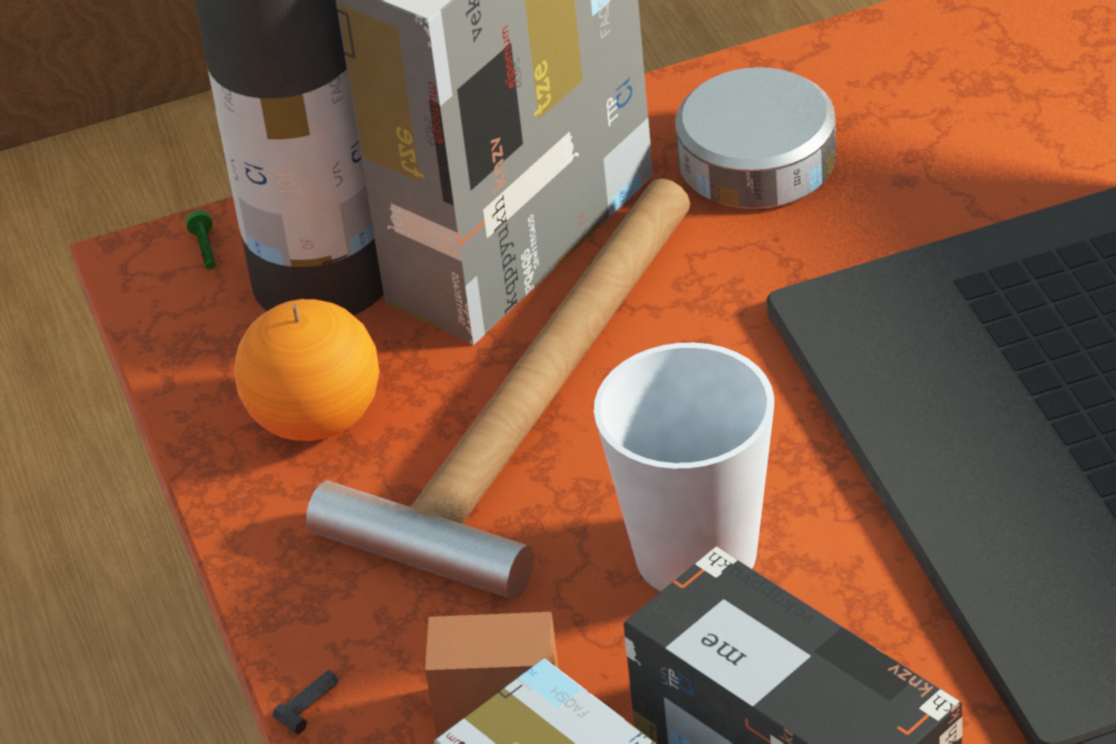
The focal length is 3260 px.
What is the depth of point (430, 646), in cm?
145.9
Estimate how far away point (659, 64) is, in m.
3.33
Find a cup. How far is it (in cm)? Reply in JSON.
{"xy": [686, 427], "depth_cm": 153.8}
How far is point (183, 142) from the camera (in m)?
3.30
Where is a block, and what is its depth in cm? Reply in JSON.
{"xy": [481, 659], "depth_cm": 145.1}
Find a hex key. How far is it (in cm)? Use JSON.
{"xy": [303, 702], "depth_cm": 149.6}
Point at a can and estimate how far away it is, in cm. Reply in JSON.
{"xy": [756, 138], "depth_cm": 171.8}
